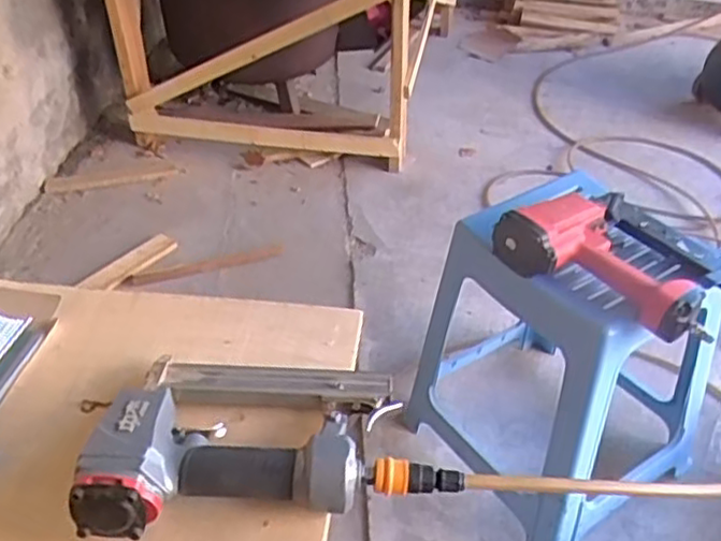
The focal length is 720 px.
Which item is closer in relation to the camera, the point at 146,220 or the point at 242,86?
the point at 146,220

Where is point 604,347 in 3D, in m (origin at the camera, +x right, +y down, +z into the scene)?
(0.302, 0.095, 0.896)

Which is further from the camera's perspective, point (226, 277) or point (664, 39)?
point (664, 39)

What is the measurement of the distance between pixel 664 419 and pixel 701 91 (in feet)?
3.308

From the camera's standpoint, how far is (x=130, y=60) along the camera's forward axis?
1762mm

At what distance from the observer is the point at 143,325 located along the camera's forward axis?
68.8 centimetres

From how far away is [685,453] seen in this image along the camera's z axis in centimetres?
122.1

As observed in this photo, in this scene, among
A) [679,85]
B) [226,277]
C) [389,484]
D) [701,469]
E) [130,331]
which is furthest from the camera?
[679,85]

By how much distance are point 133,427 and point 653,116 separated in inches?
65.02

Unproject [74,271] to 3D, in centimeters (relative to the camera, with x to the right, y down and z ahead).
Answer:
(-64.3, 0.1, 163.0)

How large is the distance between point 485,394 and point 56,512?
924 millimetres

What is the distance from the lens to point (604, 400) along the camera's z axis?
944 millimetres

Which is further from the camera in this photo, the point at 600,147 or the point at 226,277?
the point at 600,147

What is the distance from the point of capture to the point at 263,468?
0.522m

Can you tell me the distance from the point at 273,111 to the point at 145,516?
149.3cm

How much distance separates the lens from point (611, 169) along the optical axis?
1700 millimetres

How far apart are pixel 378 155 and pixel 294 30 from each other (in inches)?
13.88

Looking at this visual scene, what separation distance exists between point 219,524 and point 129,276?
1.104 meters

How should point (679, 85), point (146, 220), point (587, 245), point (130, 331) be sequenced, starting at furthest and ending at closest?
point (679, 85)
point (146, 220)
point (587, 245)
point (130, 331)

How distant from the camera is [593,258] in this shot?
0.922 meters

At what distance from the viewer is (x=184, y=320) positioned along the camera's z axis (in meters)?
0.690

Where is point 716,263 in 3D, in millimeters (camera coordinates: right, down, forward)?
(448, -9, 907)

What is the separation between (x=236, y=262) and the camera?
5.184 feet
